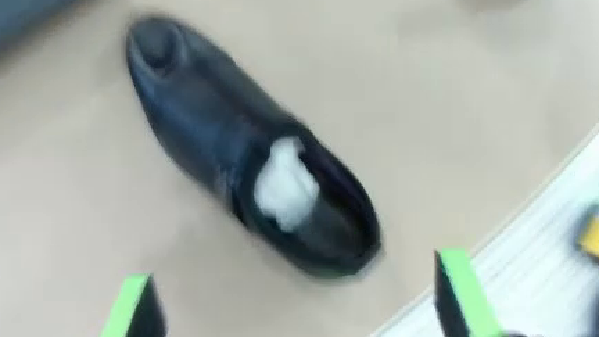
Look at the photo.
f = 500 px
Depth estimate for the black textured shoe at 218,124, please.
Around 359 mm

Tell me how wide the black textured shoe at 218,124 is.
Around 80 mm

